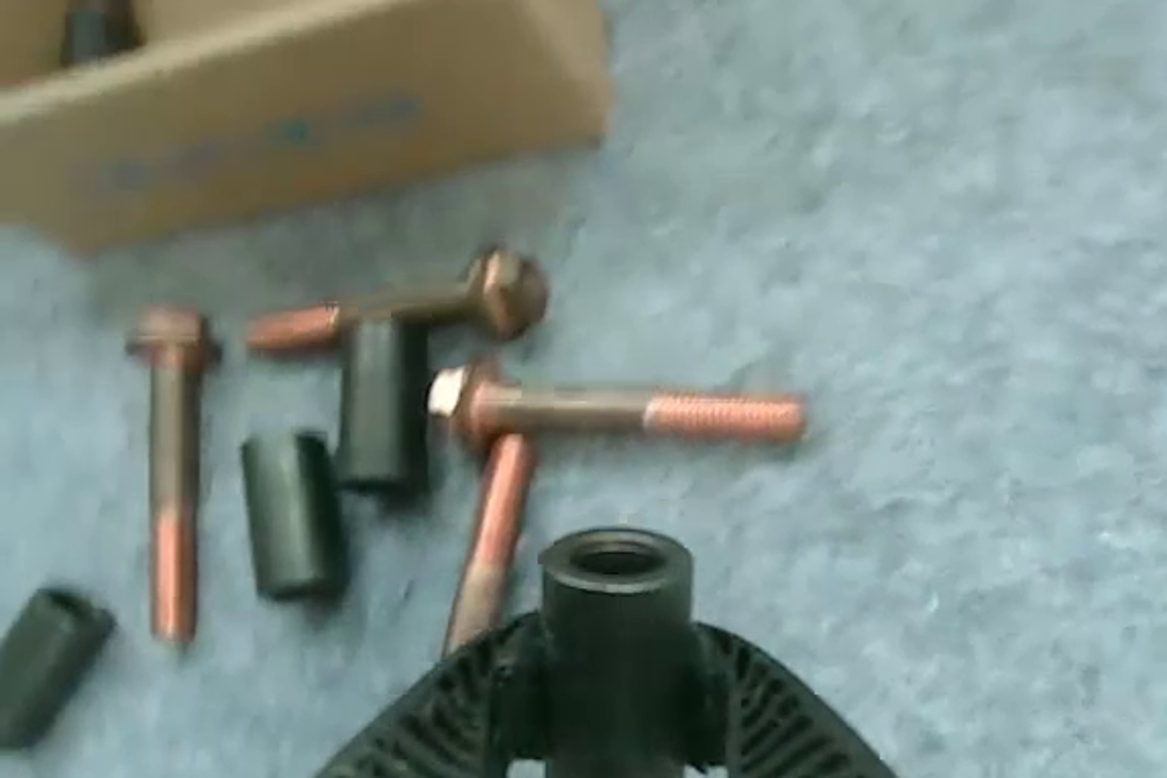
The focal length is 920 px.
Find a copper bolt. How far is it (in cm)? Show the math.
Pixel: (174, 343)
Edges: (173, 310), (173, 642)
Span in pixels = 642 - 310 = 332 px
Physical span: about 7.6 cm
Distance from the camera = focal length * physical span / span in pixels = 920 * 7.6 / 332 = 21.1 cm
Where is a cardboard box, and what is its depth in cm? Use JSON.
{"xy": [273, 90], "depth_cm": 18.3}
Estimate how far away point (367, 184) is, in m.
0.22
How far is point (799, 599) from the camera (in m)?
0.17
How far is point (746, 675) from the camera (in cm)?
11.1
